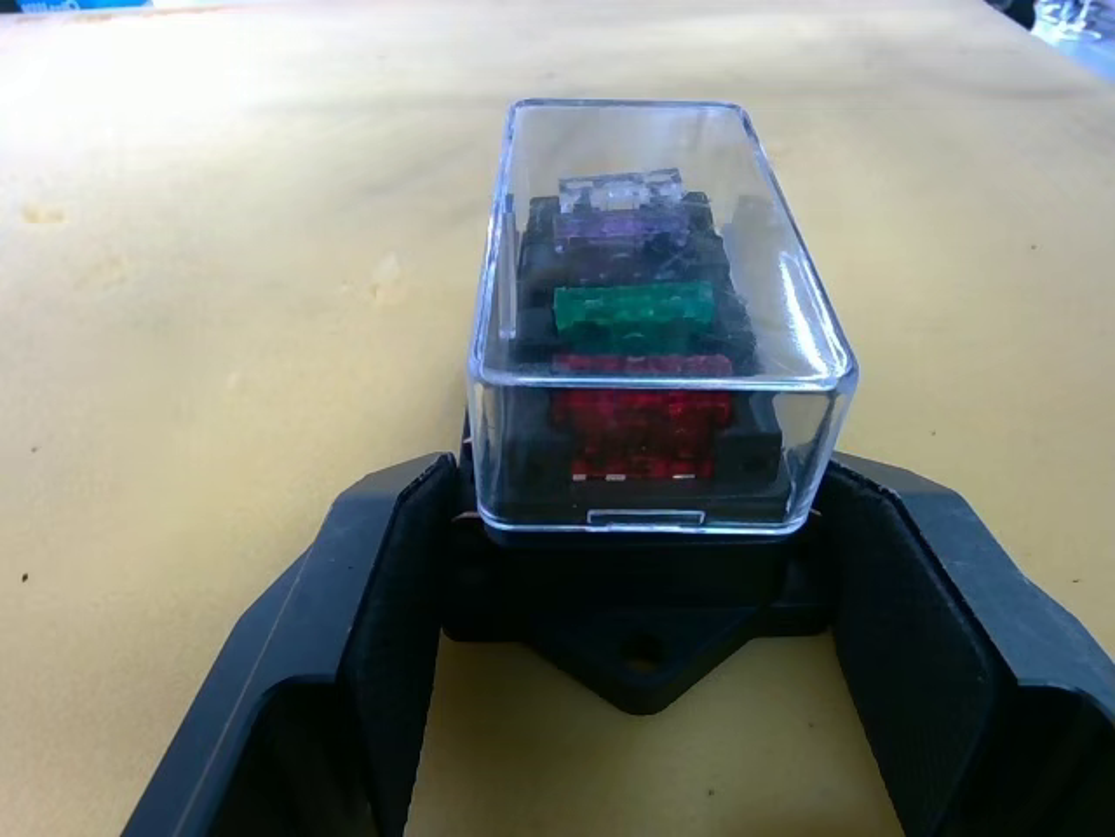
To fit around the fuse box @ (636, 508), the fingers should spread 4.2 centimeters.
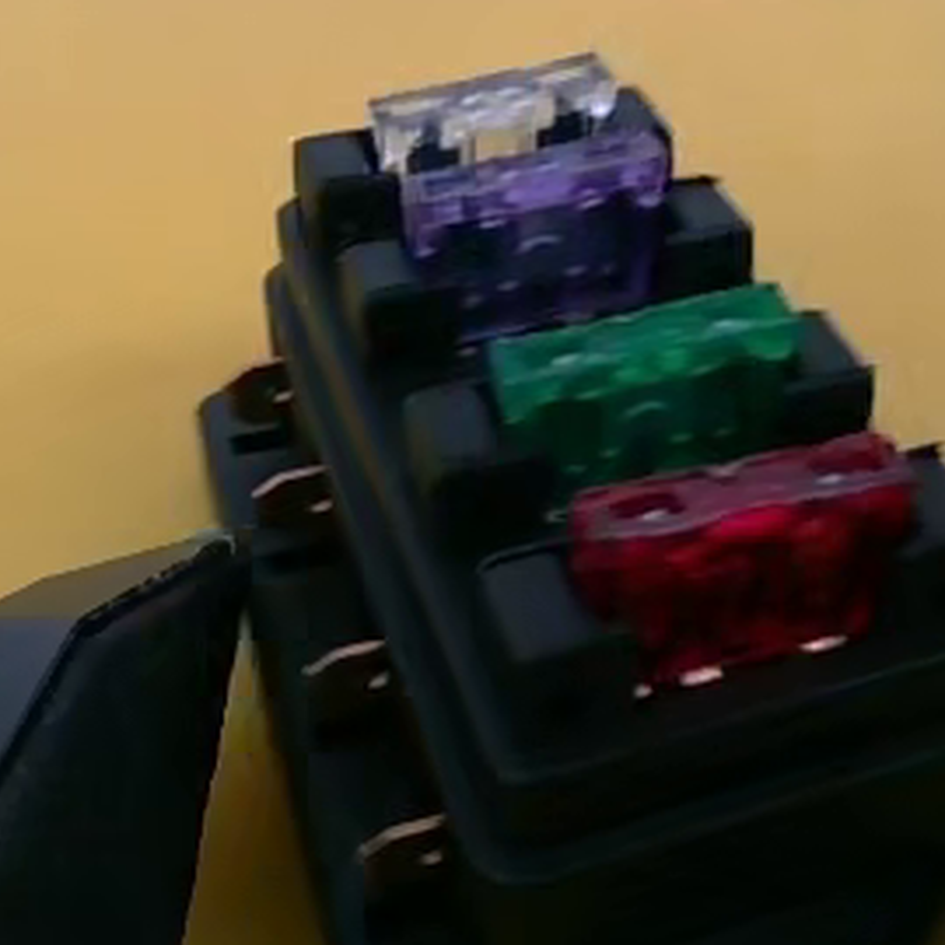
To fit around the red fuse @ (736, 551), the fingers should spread 1.3 centimeters.
